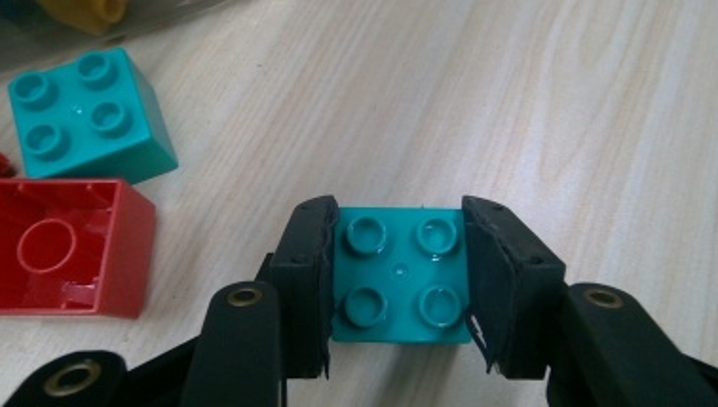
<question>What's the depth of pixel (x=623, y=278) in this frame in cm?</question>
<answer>roughly 11.7 cm</answer>
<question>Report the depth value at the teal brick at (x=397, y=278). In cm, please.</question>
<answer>roughly 9.2 cm</answer>
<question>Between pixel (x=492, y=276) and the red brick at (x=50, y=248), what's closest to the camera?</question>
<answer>pixel (x=492, y=276)</answer>
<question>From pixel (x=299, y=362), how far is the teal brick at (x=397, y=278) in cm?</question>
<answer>roughly 2.8 cm</answer>
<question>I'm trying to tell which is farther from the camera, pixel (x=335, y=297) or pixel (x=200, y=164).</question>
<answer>pixel (x=200, y=164)</answer>
